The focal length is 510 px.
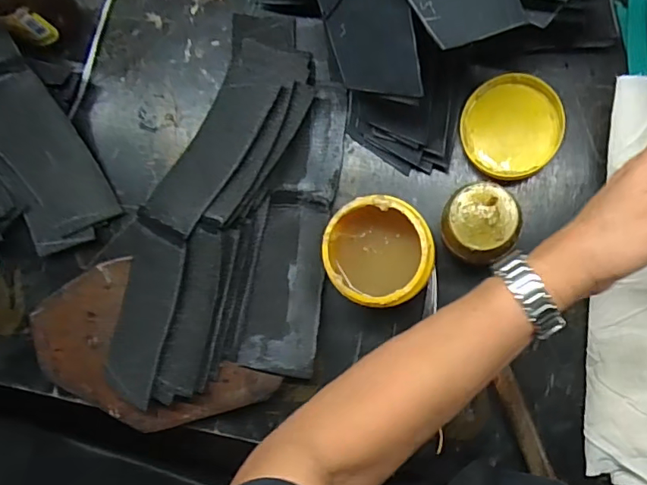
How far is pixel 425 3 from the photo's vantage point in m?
0.364

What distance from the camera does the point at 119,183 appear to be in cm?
57.1

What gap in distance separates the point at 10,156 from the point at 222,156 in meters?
0.221

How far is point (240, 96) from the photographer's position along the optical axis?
50.5 centimetres

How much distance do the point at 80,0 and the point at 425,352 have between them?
520mm

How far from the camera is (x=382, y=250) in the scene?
46.0cm

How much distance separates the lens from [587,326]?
0.443m

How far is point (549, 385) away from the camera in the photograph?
0.456 metres

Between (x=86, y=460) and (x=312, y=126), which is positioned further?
(x=86, y=460)

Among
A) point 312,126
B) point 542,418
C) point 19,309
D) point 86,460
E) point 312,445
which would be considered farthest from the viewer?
point 86,460

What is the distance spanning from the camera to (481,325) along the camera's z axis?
0.962 ft

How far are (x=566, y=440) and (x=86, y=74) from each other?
0.601 m

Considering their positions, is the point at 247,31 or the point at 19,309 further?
the point at 19,309

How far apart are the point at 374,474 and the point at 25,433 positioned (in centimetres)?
88.5

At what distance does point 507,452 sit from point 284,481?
282mm

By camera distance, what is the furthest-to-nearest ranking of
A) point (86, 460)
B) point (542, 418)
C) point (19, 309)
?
point (86, 460) → point (19, 309) → point (542, 418)

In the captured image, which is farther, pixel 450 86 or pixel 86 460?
pixel 86 460

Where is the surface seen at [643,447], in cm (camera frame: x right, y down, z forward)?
(27.8, 17.8, 40.2)

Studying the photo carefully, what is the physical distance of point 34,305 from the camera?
0.566m

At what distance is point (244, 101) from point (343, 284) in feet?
0.657

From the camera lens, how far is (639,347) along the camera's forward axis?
0.406 m

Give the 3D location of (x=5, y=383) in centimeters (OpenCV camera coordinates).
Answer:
(-32.8, 15.0, 58.2)

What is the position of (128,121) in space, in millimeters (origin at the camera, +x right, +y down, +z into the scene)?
(-194, -121, 568)
